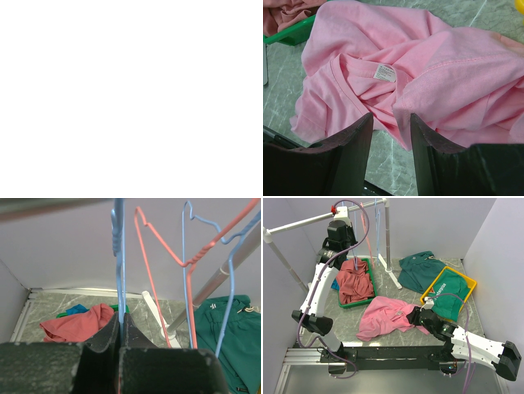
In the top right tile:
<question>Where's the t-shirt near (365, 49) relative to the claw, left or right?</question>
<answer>Left.</answer>
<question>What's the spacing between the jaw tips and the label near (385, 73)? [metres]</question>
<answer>About 0.092 m.</answer>
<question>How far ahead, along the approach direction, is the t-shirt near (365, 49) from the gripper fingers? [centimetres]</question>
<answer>About 13.5 cm.</answer>
